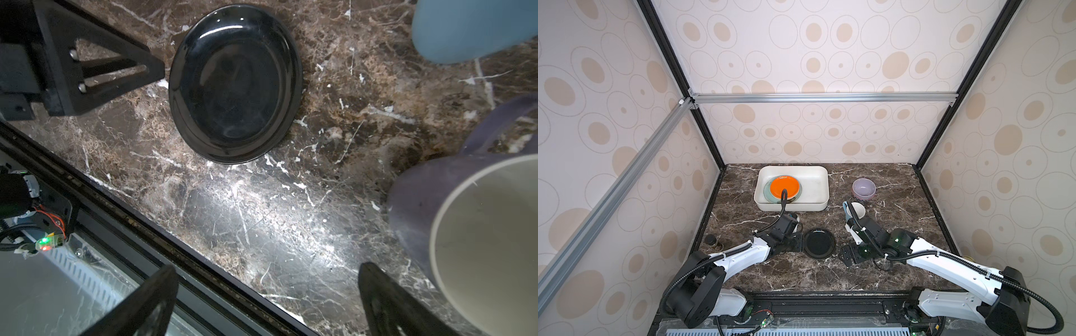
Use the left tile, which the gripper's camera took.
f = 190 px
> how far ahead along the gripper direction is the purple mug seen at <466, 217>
The purple mug seen at <466, 217> is 2.5 in ahead.
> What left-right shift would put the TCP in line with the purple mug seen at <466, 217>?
Should be 6.8 in right.
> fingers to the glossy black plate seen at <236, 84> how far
About 7.0 in straight-line.
